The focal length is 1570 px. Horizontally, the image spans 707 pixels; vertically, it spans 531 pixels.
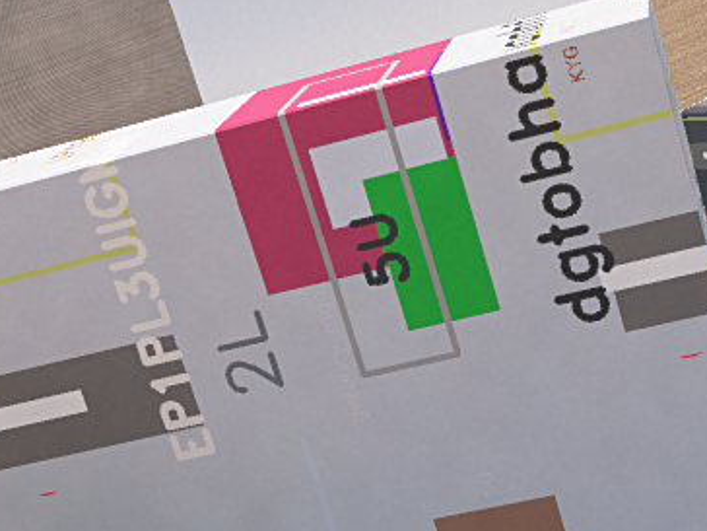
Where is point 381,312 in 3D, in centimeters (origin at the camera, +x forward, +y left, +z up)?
(43.3, -0.8, -1.3)

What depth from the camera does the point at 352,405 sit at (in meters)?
0.444

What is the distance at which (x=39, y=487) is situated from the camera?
47.0 centimetres

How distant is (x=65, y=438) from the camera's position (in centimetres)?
46.4

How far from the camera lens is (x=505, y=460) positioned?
0.441 m

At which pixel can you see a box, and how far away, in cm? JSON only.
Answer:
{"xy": [303, 389], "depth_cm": 44.5}

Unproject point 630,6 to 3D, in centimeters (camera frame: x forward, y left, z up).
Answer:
(41.4, -7.3, 6.8)

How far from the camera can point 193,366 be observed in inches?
17.67

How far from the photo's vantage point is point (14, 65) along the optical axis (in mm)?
2718

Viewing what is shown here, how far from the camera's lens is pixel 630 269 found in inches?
16.42

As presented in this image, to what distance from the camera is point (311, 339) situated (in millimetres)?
440
